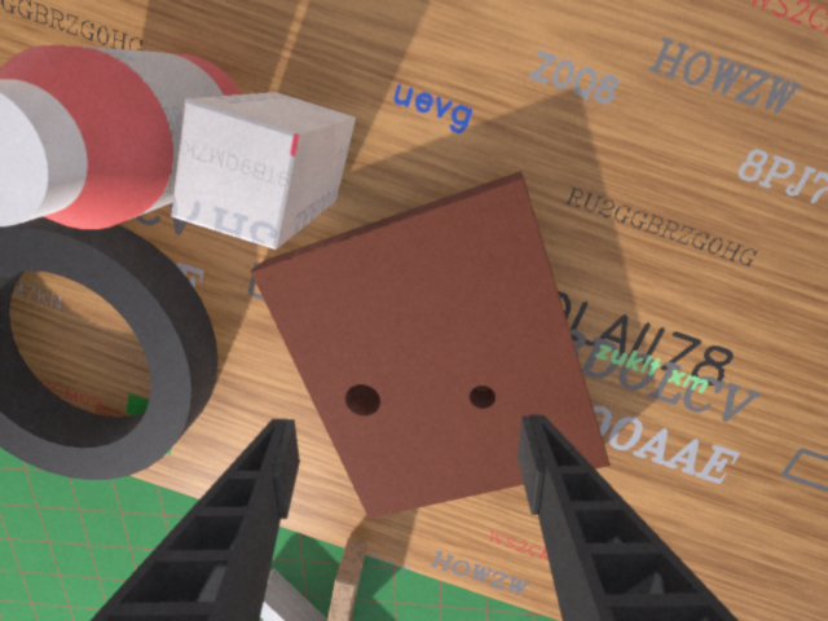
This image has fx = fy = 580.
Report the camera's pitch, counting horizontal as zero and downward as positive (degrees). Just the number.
67

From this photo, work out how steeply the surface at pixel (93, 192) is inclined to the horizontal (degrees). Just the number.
62

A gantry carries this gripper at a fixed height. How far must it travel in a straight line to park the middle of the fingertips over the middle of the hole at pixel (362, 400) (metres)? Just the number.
0.03

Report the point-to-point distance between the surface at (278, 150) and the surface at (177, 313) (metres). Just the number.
0.10

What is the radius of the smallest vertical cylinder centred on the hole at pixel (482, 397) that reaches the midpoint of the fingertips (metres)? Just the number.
0.03

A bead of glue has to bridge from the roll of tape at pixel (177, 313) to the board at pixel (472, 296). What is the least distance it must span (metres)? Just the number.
0.03

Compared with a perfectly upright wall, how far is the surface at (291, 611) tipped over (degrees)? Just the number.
0

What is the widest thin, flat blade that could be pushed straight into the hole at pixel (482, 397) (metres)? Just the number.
0.01

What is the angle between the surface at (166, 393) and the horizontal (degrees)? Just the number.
0

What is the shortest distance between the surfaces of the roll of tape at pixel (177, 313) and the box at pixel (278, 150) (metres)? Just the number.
0.05

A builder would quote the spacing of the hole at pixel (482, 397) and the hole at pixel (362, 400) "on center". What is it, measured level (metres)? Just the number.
0.05

